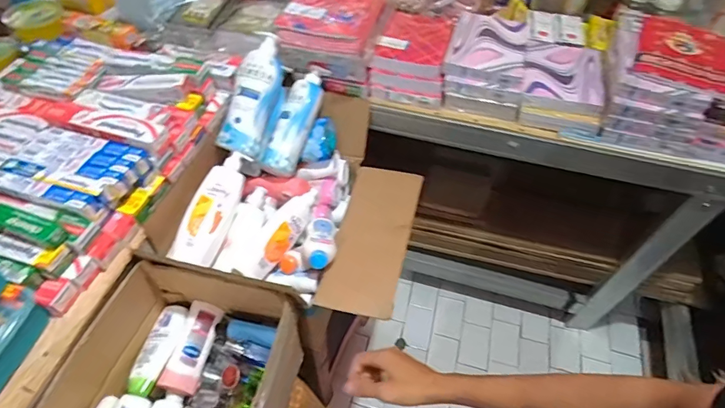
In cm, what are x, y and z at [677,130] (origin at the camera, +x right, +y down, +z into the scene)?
(62.6, -14.5, 86.8)

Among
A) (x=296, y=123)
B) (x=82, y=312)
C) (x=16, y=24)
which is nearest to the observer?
(x=82, y=312)

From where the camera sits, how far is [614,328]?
1.50 meters

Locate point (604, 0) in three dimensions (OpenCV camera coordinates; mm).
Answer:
(625, -526, 1131)

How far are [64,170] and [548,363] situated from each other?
4.672 feet

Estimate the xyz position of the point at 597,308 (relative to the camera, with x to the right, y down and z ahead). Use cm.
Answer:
(75.0, 33.5, 139.3)

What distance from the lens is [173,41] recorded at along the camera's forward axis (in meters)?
0.95

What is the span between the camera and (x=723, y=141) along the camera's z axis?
0.87 m

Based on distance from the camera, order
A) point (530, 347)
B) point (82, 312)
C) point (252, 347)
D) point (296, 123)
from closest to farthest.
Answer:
point (82, 312) < point (252, 347) < point (296, 123) < point (530, 347)

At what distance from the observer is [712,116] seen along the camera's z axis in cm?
85.8

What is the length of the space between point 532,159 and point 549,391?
0.62 metres

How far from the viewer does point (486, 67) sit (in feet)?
3.00

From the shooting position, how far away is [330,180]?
3.253 feet

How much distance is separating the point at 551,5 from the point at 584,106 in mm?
484

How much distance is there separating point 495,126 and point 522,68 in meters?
0.13

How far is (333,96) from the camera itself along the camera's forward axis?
3.219 ft

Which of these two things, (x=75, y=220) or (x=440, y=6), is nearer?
(x=75, y=220)

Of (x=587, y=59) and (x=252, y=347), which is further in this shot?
(x=587, y=59)

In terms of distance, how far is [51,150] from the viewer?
29.20 inches

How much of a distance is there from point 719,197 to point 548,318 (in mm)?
697

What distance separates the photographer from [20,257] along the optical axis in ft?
2.07

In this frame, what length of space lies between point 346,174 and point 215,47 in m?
0.41

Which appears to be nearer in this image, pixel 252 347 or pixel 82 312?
pixel 82 312
